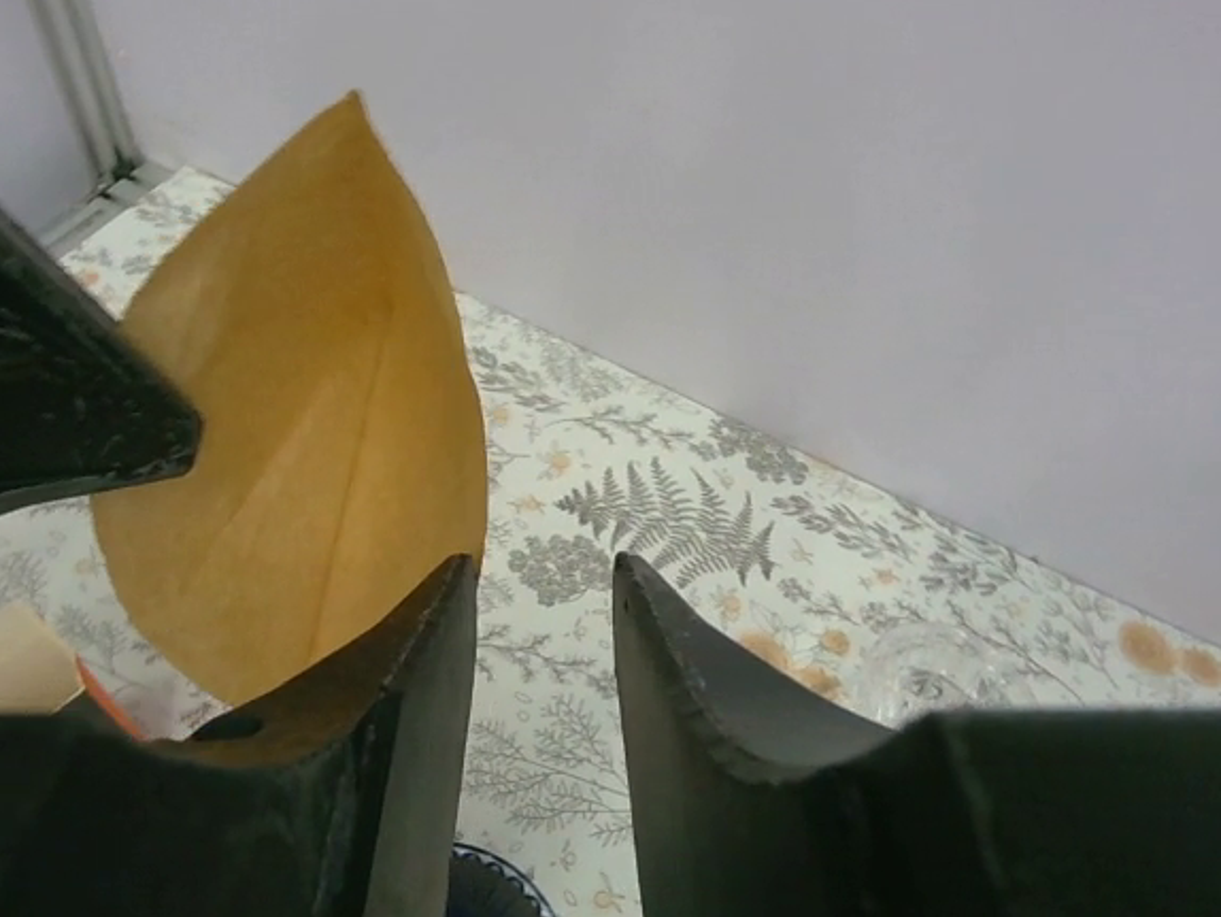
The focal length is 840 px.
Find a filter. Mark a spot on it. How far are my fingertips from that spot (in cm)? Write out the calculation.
Where the fingertips would meet: at (538, 579), depth ~ 14.9 cm
Filter: at (296, 452), depth ~ 15.2 cm
Ahead = object depth - fingertip depth = 15.2 - 14.9 = 0.3 cm
Right of the fingertips ~ -4.4 cm
Down from the fingertips ~ -2.3 cm
Straight-line distance = sqrt(ahead**2 + right**2 + down**2) = sqrt(0.3**2 + (-4.4)**2 + (-2.3)**2) = 5.0 cm
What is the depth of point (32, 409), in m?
0.117
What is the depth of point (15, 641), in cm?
35.6
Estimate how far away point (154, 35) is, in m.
0.628
